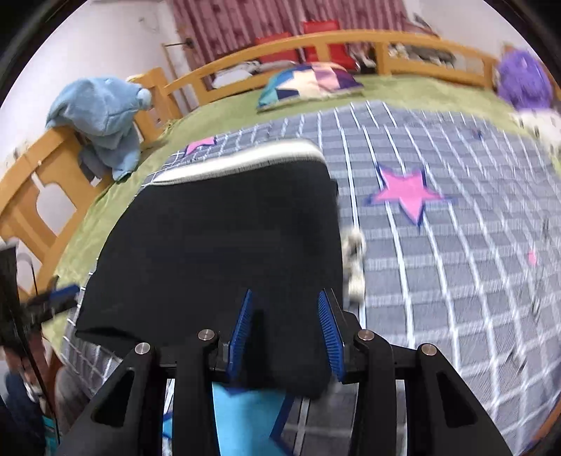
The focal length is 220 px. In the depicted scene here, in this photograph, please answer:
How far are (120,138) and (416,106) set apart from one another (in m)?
1.025

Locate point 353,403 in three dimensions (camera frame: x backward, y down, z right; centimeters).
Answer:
(-12.4, 12.6, 5.3)

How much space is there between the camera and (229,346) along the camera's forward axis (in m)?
0.073

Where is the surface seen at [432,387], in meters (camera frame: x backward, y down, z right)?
(-0.045, 0.048, 0.048)

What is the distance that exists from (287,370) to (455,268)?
18.7cm

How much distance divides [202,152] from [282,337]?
0.525m

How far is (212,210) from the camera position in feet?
0.728

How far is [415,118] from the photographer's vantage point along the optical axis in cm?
37.8

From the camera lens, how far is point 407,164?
0.928 ft

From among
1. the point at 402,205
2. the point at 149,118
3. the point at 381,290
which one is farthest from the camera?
the point at 149,118

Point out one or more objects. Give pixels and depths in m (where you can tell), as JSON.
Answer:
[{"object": "pants", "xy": [228, 239], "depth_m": 0.195}, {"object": "whitish cord", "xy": [354, 266]}]

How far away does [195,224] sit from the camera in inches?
8.45

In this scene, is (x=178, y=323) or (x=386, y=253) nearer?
(x=178, y=323)

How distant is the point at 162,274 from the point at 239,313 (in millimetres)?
128

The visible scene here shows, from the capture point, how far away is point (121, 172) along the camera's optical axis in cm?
60.9

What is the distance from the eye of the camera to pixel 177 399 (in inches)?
1.72

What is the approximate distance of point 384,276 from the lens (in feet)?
0.624

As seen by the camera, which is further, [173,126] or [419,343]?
[173,126]
